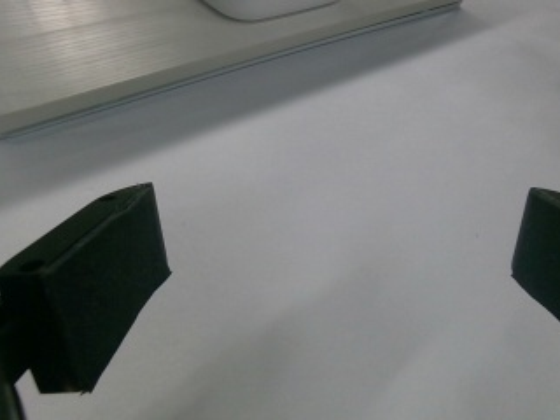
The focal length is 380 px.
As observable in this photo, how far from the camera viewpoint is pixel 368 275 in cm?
16.3

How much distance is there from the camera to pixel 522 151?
0.226 meters

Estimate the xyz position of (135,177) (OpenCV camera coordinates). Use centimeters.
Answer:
(-6.9, -1.6, 18.9)

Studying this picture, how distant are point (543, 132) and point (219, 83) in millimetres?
218

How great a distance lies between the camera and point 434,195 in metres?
0.197

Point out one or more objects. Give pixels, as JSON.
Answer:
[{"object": "pot", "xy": [265, 9]}]

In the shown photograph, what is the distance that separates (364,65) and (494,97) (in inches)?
3.82

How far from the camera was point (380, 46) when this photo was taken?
0.957 ft

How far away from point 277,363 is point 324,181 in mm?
96

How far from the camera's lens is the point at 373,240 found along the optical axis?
0.574 ft

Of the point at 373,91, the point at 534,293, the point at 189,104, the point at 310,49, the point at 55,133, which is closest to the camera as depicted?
the point at 534,293

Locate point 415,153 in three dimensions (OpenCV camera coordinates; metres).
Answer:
(0.080, -0.033, 0.217)

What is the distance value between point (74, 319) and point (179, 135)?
0.514ft

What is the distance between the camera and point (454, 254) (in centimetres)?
17.3

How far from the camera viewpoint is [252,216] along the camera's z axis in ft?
0.587

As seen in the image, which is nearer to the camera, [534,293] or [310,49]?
[534,293]

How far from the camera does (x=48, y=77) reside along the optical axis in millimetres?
208
